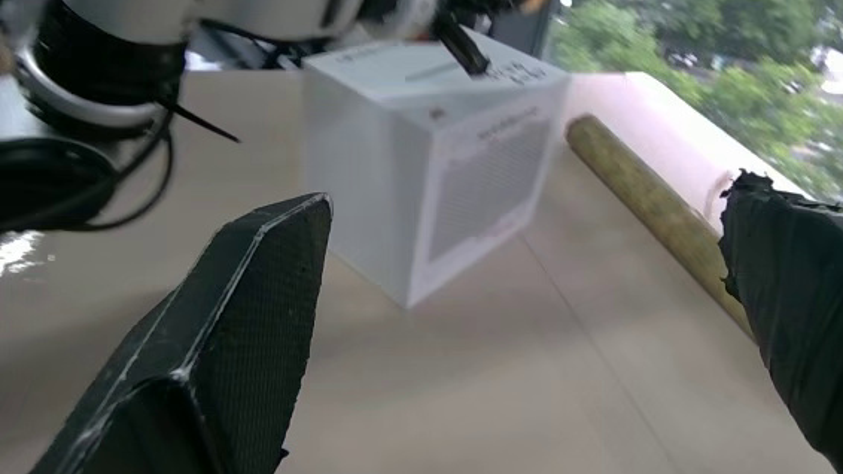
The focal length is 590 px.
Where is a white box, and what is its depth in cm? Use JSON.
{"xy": [428, 157], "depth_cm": 34.7}
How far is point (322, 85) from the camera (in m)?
0.391
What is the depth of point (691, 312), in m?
0.461
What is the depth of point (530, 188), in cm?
48.0
